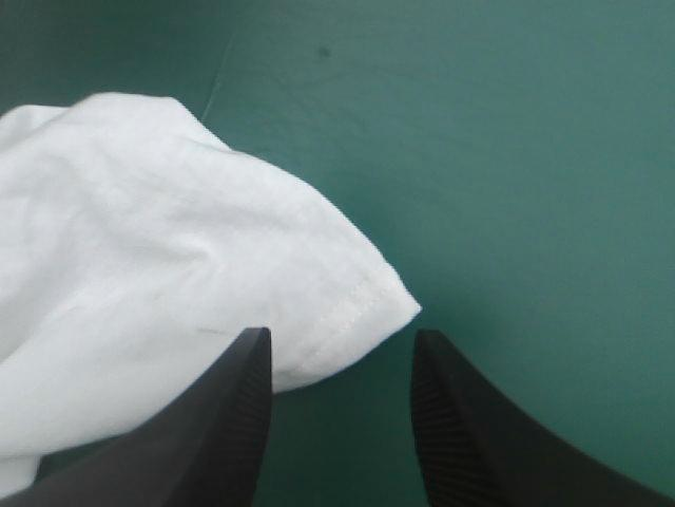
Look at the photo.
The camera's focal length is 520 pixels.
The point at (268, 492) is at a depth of 16.7 cm.
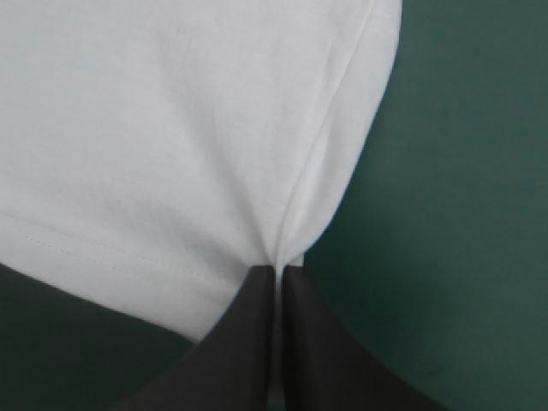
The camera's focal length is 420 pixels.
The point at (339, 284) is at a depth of 19.9 cm.
